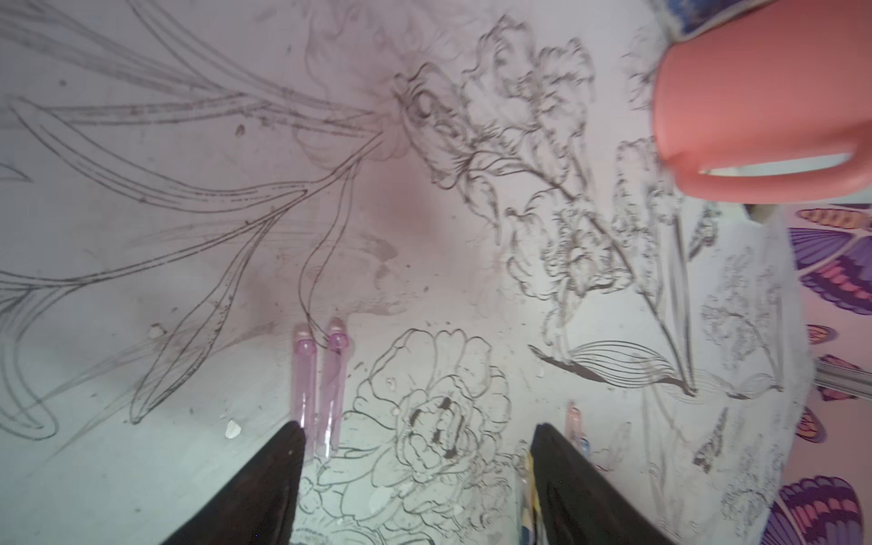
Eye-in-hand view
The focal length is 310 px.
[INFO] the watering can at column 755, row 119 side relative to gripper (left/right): right
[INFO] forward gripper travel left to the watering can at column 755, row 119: 0.146 meters
